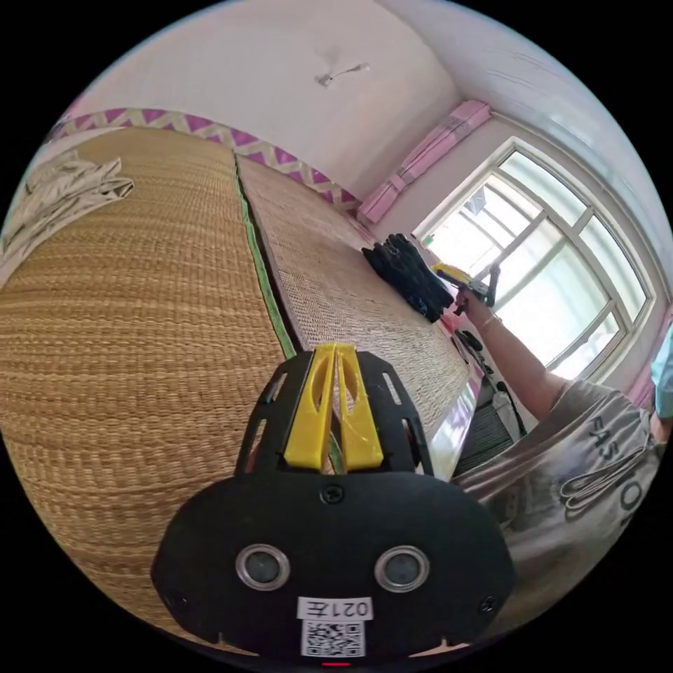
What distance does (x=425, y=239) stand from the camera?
194.7cm

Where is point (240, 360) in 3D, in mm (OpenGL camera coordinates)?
(-115, -21, -217)

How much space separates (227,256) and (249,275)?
0.187 feet

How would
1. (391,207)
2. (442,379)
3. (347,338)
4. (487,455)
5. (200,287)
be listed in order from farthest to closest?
(391,207), (487,455), (442,379), (347,338), (200,287)

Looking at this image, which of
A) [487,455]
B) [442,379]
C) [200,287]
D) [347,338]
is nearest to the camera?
[200,287]

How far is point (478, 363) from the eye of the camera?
4.944ft

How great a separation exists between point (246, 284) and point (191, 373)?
0.182 meters

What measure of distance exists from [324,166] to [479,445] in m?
3.356

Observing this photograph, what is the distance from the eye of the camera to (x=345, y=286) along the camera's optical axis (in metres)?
0.591

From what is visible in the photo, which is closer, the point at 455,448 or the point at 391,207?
the point at 455,448

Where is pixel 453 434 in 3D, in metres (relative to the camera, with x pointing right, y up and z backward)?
(0.330, -0.260, -0.472)

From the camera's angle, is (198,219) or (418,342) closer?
(198,219)

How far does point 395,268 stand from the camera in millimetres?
968

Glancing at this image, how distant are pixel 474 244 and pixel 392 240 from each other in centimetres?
151.9

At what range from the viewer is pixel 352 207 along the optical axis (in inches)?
90.86

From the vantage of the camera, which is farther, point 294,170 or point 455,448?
point 294,170

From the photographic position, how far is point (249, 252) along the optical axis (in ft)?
1.173

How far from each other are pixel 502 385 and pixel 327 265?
5.978 feet

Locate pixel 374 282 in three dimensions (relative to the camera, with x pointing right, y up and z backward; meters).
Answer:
(0.164, 0.271, -0.847)

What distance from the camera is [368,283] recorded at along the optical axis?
77.0 cm

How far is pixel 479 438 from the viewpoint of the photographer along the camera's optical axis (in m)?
1.505

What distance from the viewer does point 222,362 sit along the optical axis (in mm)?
200
